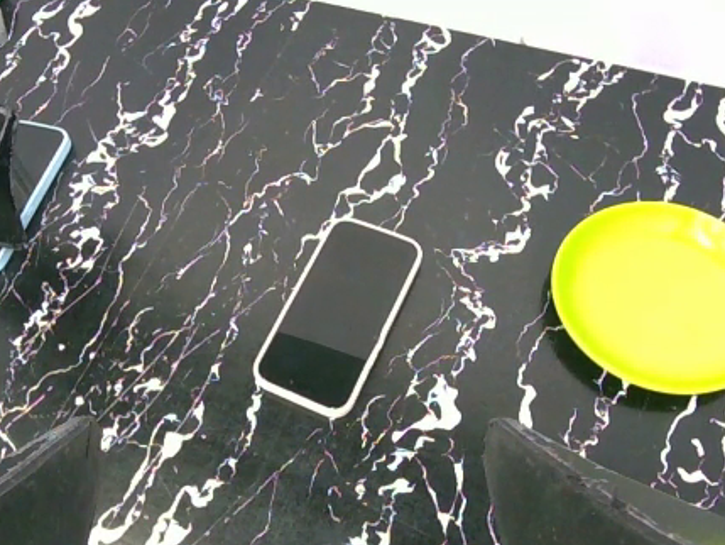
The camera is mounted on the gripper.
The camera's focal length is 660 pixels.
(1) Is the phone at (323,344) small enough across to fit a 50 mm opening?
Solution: No
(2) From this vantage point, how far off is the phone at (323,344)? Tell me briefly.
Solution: The phone at (323,344) sits 18.6 in from the camera.
